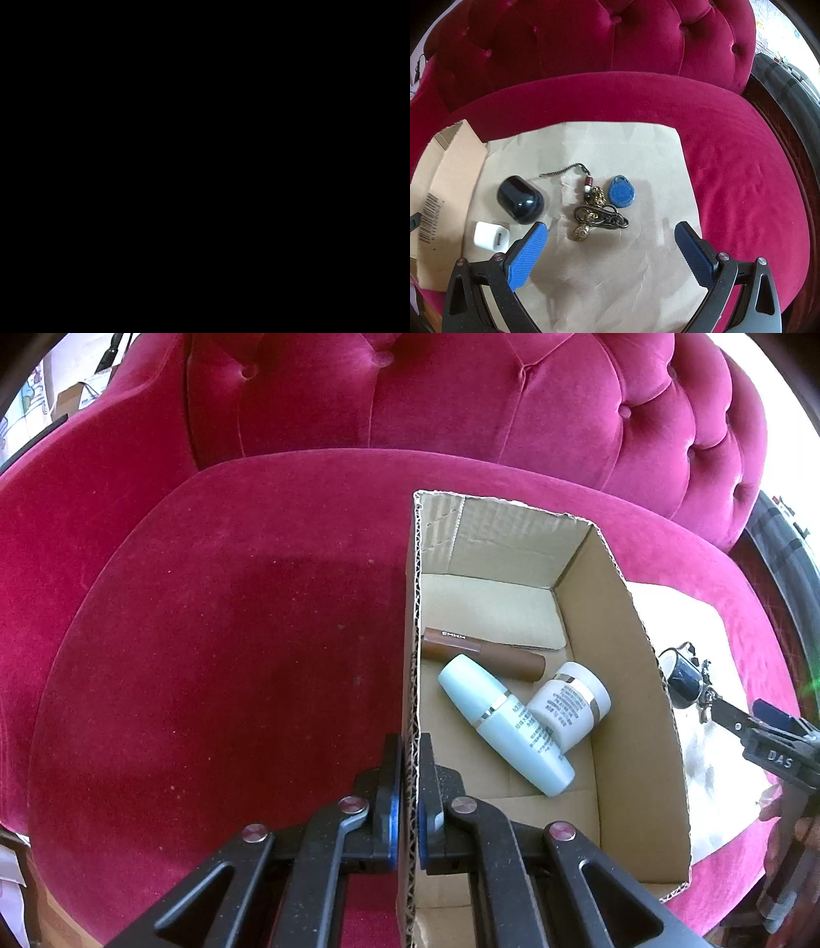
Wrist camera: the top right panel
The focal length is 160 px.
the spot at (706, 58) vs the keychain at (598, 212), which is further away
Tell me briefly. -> I think the spot at (706, 58).
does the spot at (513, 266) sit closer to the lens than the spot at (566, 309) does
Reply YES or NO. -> YES
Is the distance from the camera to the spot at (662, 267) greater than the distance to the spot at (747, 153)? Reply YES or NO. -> NO
